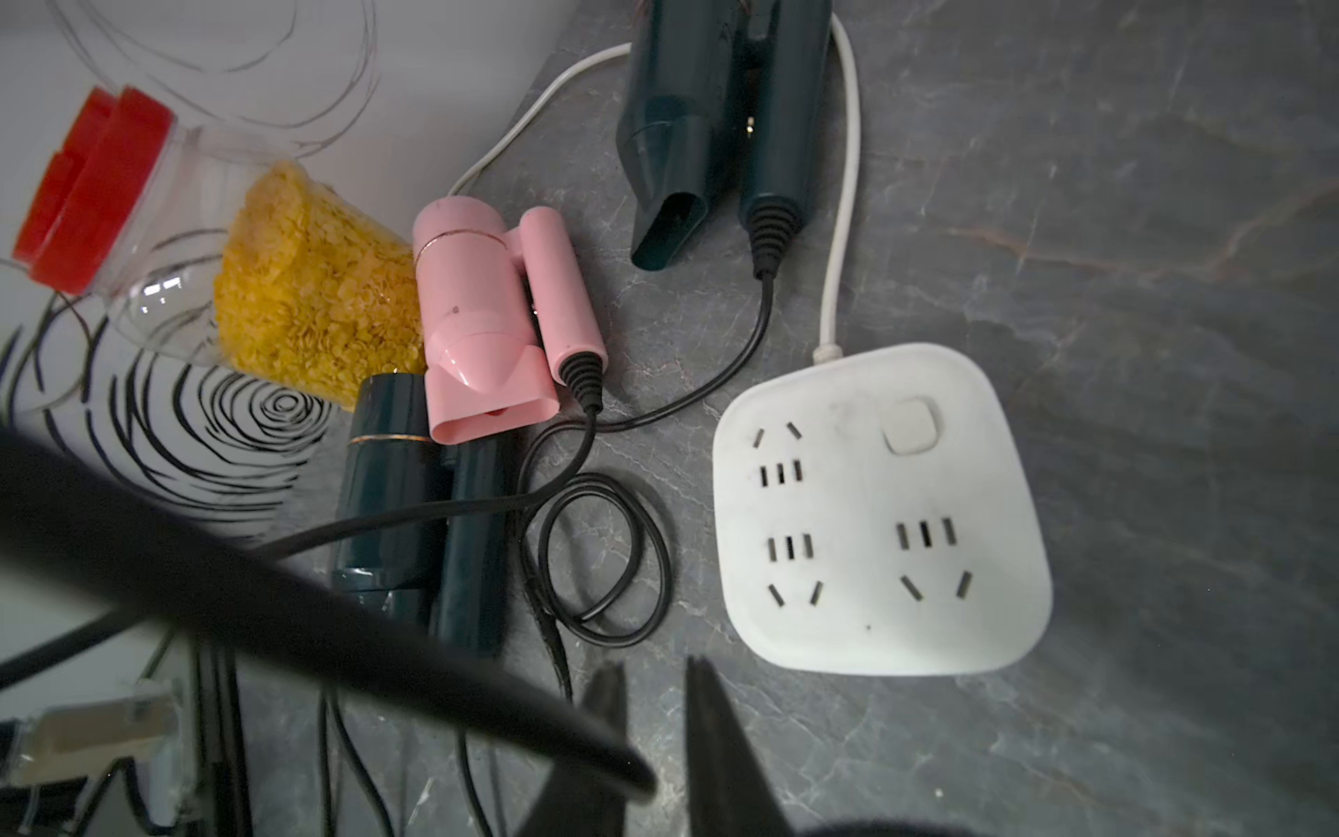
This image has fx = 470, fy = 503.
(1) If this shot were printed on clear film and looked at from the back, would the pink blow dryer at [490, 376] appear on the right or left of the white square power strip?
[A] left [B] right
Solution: B
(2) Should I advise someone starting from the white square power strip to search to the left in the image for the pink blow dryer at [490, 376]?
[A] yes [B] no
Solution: A
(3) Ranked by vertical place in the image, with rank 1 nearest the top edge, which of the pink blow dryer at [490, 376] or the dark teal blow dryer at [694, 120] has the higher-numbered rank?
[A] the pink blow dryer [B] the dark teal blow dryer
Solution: A
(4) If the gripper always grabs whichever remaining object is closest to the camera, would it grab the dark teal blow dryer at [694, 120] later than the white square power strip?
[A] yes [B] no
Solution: A
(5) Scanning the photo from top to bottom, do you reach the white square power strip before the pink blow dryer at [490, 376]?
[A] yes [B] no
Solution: B
